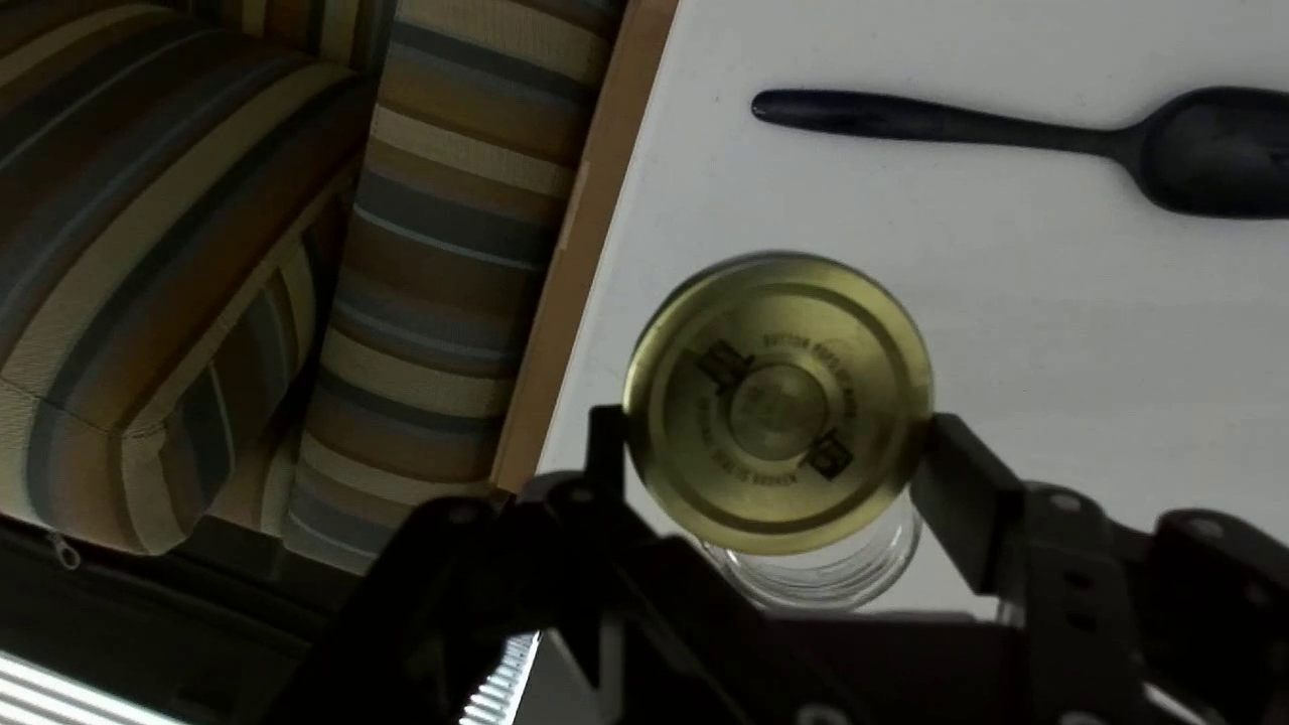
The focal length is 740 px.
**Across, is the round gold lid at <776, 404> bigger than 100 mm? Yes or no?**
No.

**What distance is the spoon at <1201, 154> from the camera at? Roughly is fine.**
Somewhere near 315 mm.

